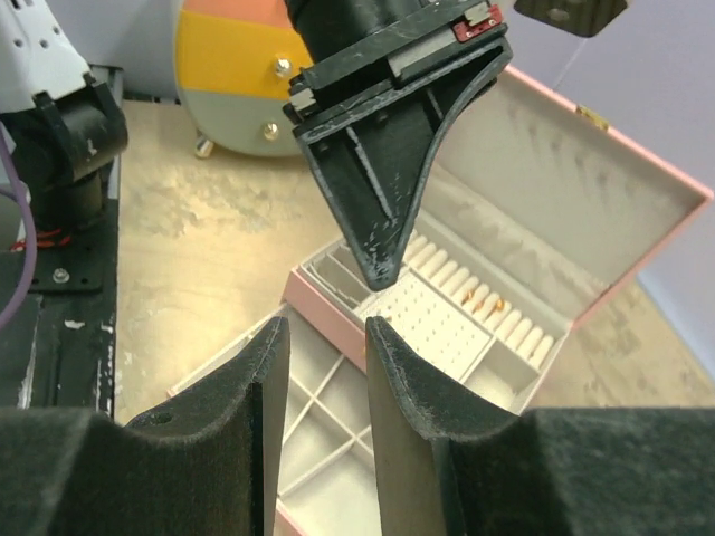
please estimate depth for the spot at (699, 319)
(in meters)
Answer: About 0.69 meters
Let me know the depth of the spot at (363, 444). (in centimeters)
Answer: About 40 centimeters
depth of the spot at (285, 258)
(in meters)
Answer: About 0.55 meters
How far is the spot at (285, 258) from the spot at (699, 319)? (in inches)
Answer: About 23 inches
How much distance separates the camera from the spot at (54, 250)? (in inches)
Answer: About 17 inches
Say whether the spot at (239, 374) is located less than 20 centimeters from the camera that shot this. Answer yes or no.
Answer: Yes
